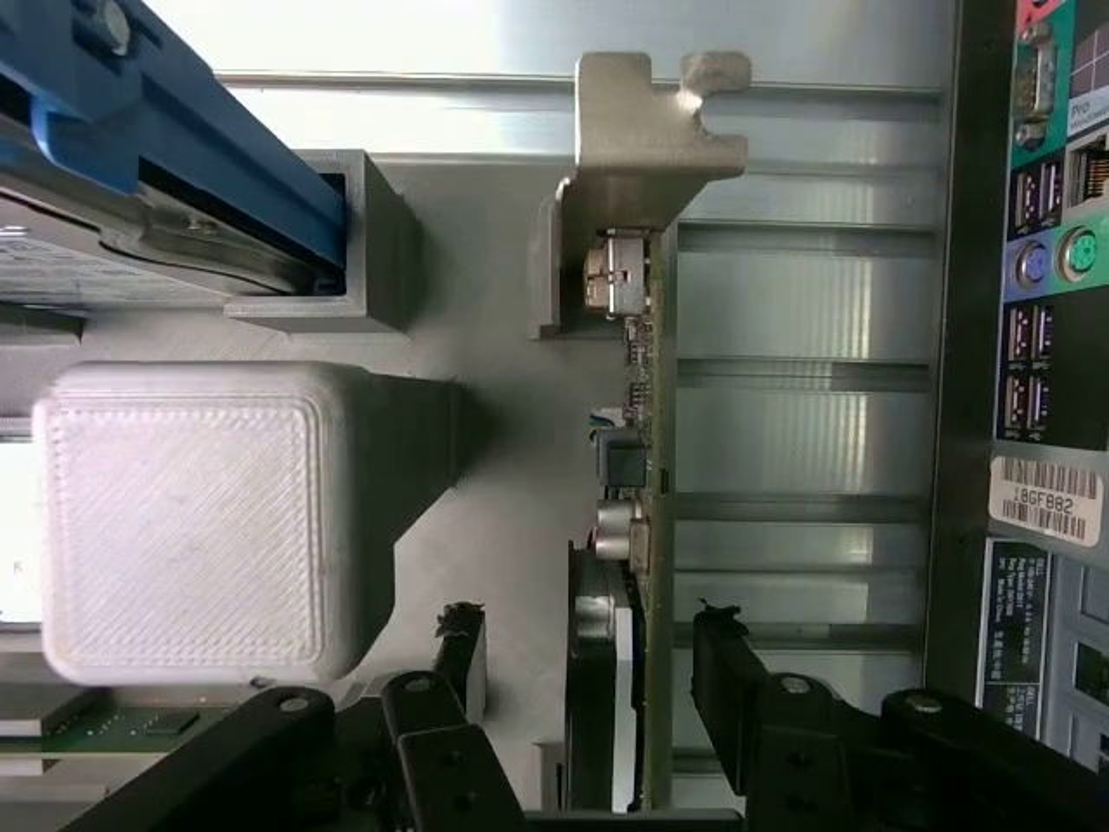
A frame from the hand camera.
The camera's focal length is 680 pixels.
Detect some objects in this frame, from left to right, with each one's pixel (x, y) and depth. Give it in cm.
- green circuit board: [111, 730]; 18.4 cm
- white plastic box: [207, 522]; 5.6 cm
- gray metal block: [382, 293]; 16.7 cm
- computer motherboard port panel: [1019, 581]; 18.8 cm

